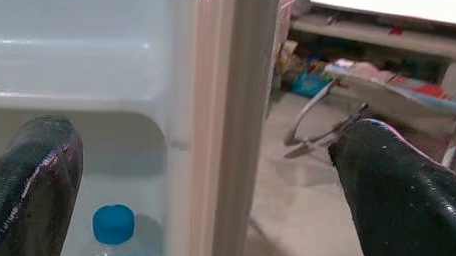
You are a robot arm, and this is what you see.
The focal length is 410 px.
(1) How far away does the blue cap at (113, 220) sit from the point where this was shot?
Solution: About 28.6 cm.
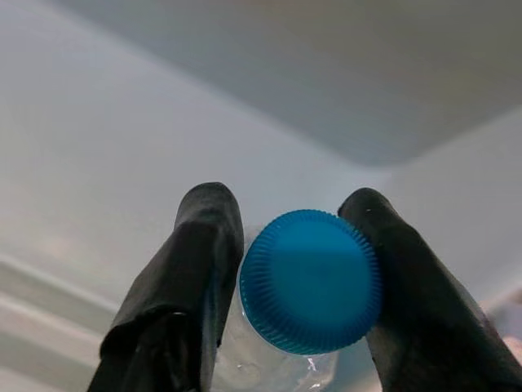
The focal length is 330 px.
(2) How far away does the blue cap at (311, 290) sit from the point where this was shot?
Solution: About 6.7 cm.
